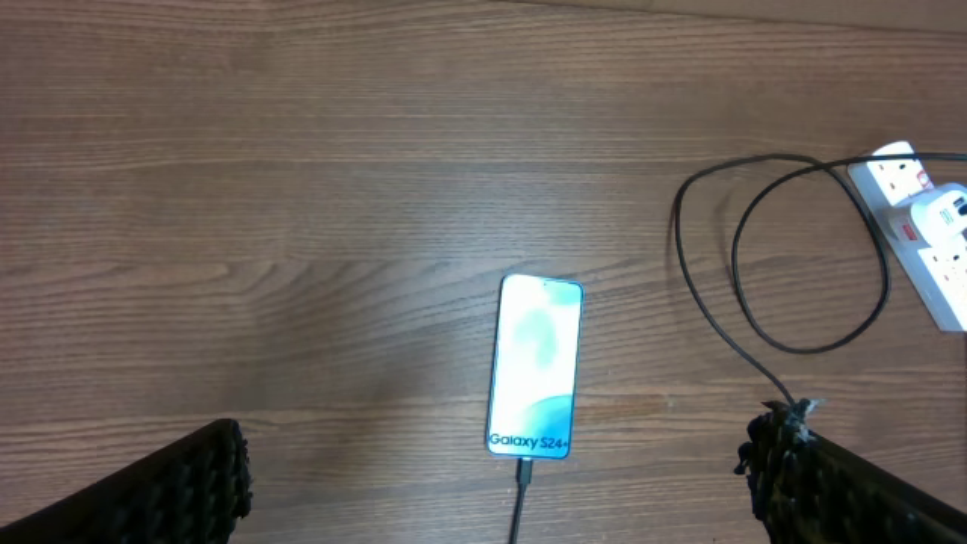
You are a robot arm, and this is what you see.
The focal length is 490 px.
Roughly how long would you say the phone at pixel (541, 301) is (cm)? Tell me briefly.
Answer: The maximum extent of the phone at pixel (541, 301) is roughly 15.7 cm.
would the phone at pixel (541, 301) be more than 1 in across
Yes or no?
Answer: yes
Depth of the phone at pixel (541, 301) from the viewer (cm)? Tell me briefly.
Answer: The phone at pixel (541, 301) appears at a camera distance of 44.6 cm.
